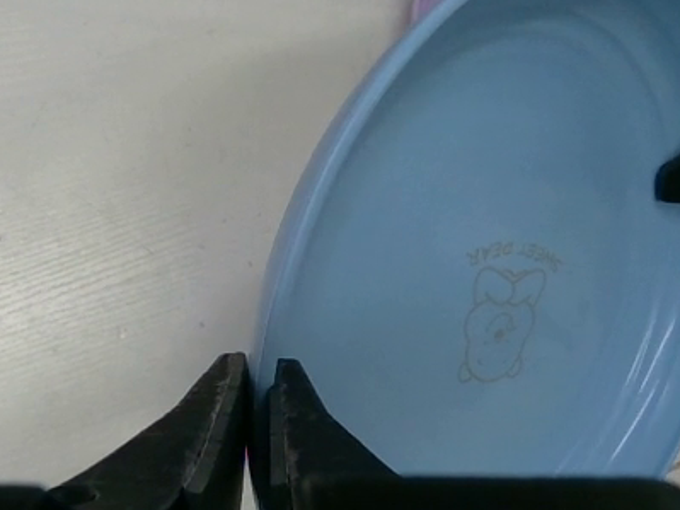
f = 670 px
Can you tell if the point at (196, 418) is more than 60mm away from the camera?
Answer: yep
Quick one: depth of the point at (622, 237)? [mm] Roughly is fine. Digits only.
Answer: 229
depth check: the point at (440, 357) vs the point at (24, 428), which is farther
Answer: point at (24, 428)
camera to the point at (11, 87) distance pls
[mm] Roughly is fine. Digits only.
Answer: 305
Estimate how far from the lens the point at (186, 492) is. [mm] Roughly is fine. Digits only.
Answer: 76
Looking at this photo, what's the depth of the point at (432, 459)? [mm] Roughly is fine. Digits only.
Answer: 193
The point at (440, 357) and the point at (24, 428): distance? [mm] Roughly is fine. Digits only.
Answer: 199
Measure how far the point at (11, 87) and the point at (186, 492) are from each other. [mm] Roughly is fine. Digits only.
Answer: 286
